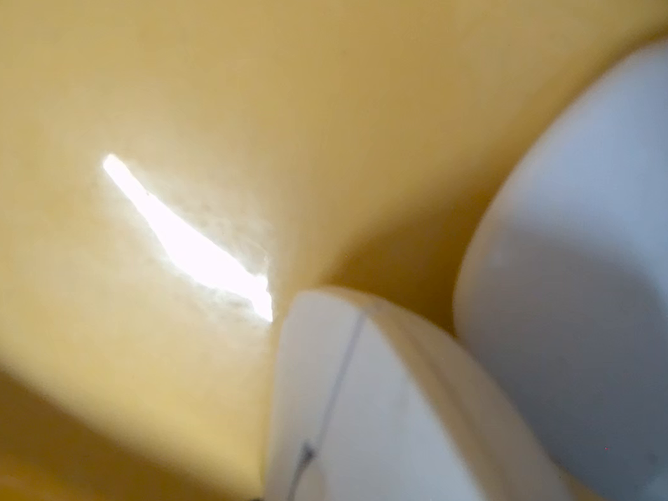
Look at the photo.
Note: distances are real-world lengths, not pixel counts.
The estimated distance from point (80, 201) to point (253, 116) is 1.3 in.
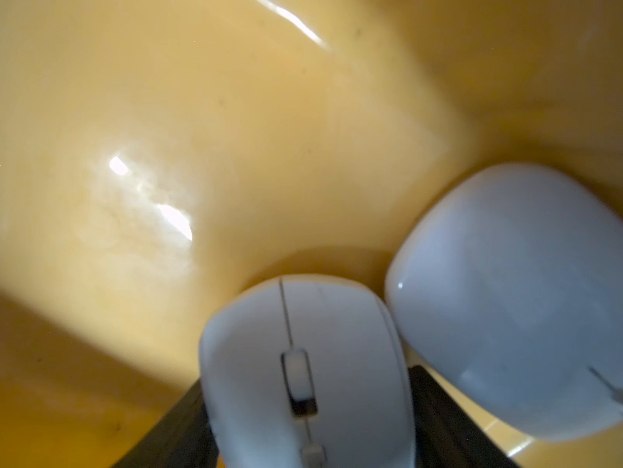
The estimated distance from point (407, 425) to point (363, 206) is 2.2 in.
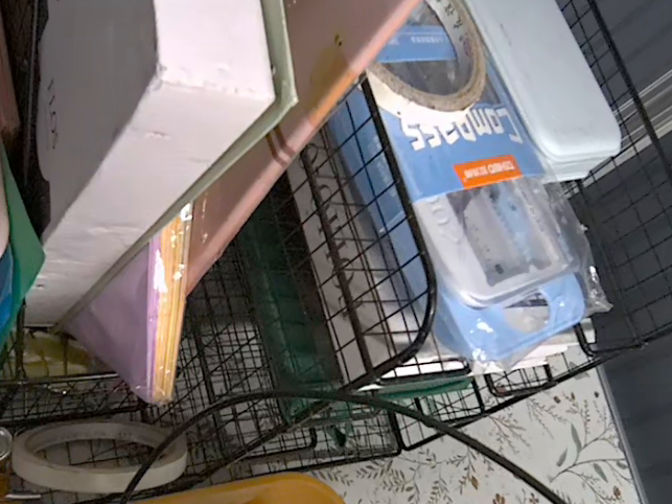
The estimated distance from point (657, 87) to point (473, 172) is 21.8 in.
